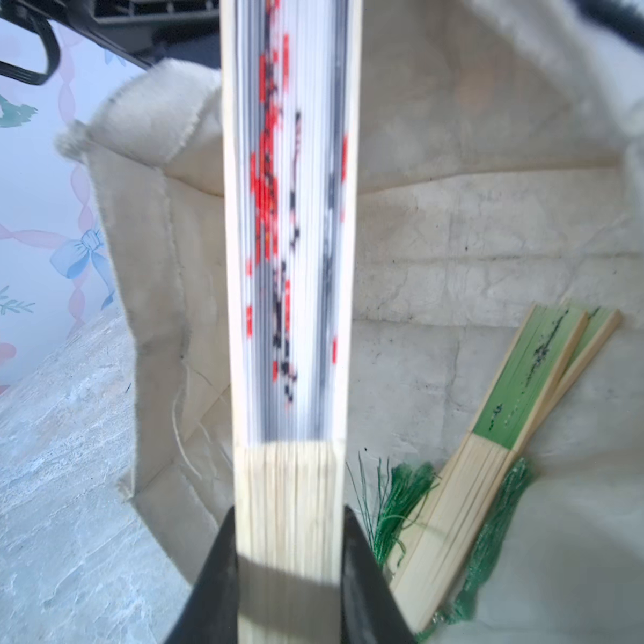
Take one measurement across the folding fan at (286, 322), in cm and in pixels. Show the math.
Actual span ≈ 2.4 cm
Edges: (228, 322), (350, 322)
Span in pixels = 350 - 228 = 122 px
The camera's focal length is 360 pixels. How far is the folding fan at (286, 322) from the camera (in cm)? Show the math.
Depth = focal length * actual span / span in pixels = 360 * 2.4 / 122 = 7.1 cm
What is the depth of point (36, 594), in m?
0.291
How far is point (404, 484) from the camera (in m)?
0.230
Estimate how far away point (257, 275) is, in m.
0.070
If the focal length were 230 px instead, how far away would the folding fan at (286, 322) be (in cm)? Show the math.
Depth = focal length * actual span / span in pixels = 230 * 2.4 / 122 = 4.5 cm
